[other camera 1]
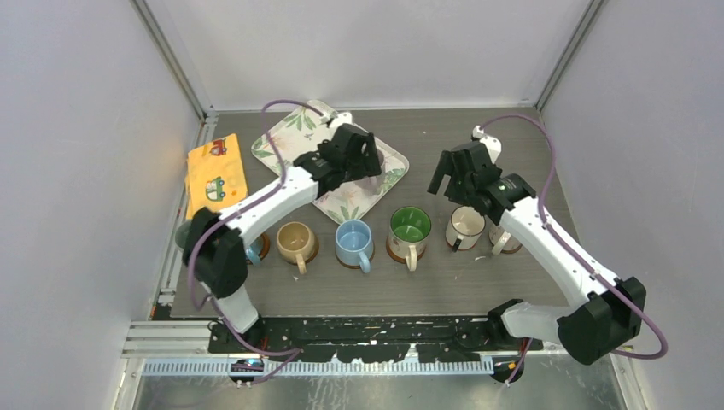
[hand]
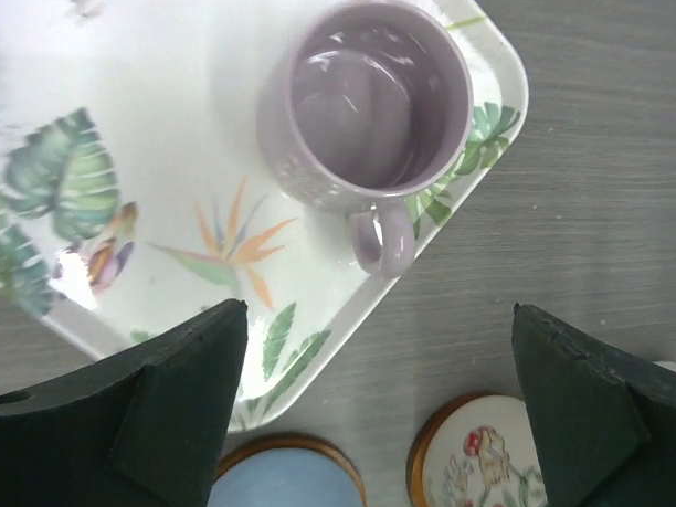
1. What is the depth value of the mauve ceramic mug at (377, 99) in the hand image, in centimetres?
30.0cm
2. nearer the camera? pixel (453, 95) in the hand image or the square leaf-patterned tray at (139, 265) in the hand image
pixel (453, 95) in the hand image
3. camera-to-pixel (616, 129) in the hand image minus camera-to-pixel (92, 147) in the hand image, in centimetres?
7.2cm
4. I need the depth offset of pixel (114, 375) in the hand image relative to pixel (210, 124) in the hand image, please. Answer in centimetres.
-19.2cm
